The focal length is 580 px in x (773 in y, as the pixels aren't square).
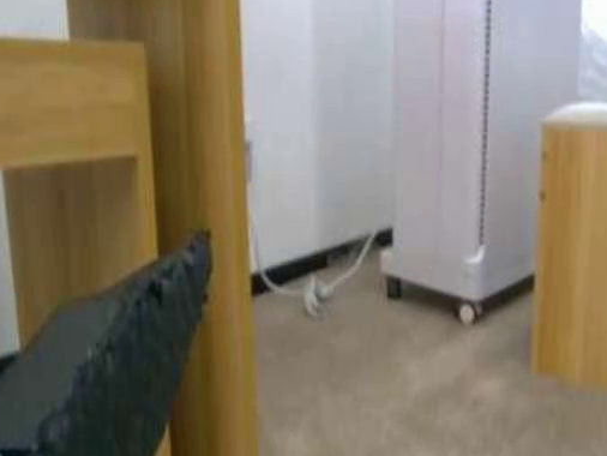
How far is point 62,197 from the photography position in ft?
2.765

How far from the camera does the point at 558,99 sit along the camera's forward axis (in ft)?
5.039

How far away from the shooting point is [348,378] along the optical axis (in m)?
1.214

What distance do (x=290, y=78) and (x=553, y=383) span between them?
97.9 cm

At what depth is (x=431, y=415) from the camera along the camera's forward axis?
105.3 centimetres

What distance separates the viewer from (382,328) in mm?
1440

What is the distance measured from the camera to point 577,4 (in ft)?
5.049

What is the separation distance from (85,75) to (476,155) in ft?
3.042

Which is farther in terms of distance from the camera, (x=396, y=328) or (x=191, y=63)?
(x=396, y=328)

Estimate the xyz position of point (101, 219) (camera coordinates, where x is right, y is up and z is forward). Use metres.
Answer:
(-0.245, 0.008, 0.774)

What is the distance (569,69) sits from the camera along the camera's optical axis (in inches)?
61.11

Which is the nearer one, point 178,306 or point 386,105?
point 178,306

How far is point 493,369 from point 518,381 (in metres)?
0.065

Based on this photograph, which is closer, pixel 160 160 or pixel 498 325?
pixel 160 160

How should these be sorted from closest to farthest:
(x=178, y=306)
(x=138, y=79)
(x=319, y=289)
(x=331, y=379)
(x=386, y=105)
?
(x=178, y=306) < (x=138, y=79) < (x=331, y=379) < (x=319, y=289) < (x=386, y=105)

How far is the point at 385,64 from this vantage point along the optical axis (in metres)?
2.004

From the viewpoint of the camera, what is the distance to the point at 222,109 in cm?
72.8

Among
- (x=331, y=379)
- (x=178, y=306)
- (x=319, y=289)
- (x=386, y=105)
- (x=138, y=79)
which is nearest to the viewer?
(x=178, y=306)

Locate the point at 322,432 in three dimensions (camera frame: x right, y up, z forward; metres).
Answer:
(0.035, -0.271, 1.033)

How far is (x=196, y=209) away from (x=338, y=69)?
115.1 centimetres

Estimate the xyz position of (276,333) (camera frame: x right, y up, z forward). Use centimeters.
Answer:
(-6.1, -19.1, 144.6)

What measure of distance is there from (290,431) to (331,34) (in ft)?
3.453

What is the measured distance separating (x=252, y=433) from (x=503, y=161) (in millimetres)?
878
